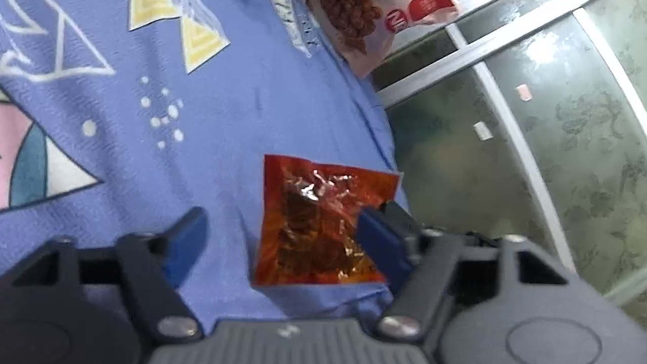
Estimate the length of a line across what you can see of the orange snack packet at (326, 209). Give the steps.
True span ≈ 6.4 cm
Endpoints: (320, 284), (331, 164)
Apparent span = √((331 - 320)² + (284 - 164)²) = 121 px
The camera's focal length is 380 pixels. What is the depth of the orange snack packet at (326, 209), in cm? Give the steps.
Distance from the camera = focal length · true span / apparent span = 380 · 6.4 / 121 = 20.1 cm
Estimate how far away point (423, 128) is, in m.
0.73
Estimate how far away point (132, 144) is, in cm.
15.0
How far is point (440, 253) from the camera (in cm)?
8.5
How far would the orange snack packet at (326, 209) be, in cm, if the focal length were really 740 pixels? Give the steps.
Distance from the camera = focal length · true span / apparent span = 740 · 6.4 / 121 = 39.1 cm
